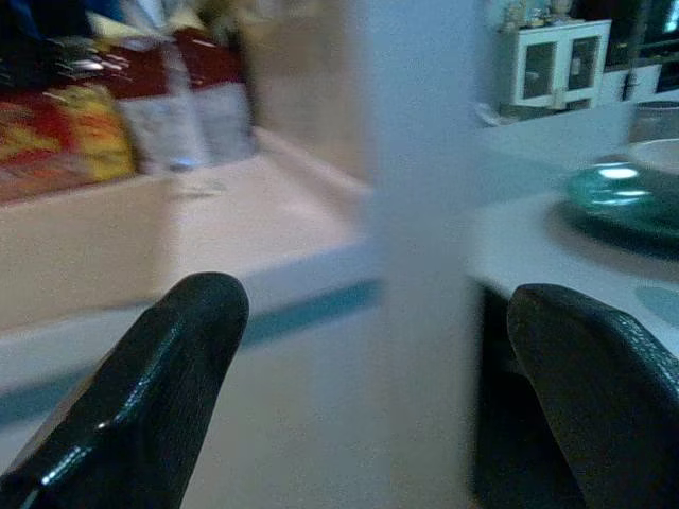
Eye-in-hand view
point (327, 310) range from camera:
13 in
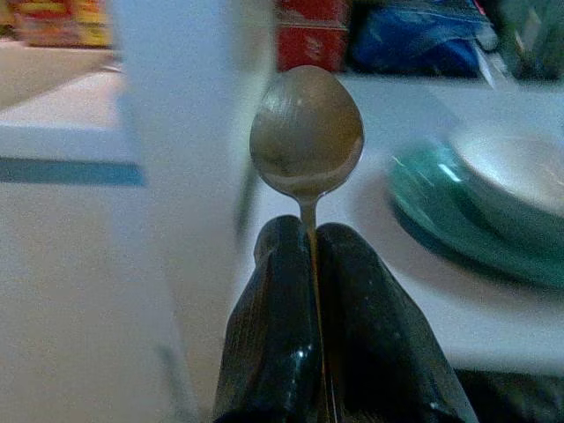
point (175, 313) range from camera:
17 in
